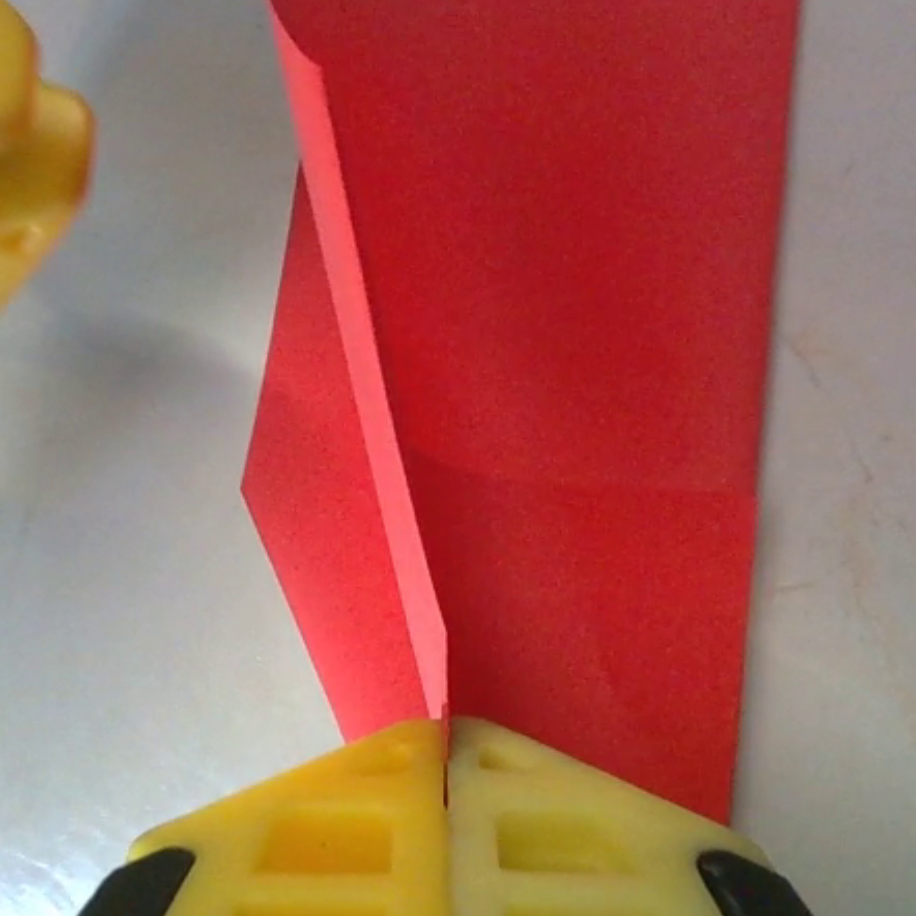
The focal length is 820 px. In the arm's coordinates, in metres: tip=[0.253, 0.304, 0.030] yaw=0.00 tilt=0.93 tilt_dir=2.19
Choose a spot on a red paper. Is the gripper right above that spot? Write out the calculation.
Red paper: pixel (544, 158)
Going straight down, the gripper lands at: (539, 749)
Gap right in the picture ~ 0.005 m
Gap up in the picture ~ 0.087 m
Picture right, in the arm's axes = (cos(yaw), sin(yaw)) = (cos(0.00), sin(0.00)) = (1.000, 0.000)
Picture up, in the arm's axes = (-sin(yaw), cos(yaw)) = (0.000, 1.000)
Move = gap right * picture right + gap up * picture up = 0.005 * (1.000, 0.000) + 0.087 * (0.000, 1.000) = (0.005, 0.087) m
New position = tip + move = (0.253, 0.304) + (0.005, 0.087) = (0.258, 0.391) m
Distance to move = sqrt(0.005**2 + 0.087**2) = 0.087 m
Lined up (within 0.02 m)? 0.087 >= 0.02, so no
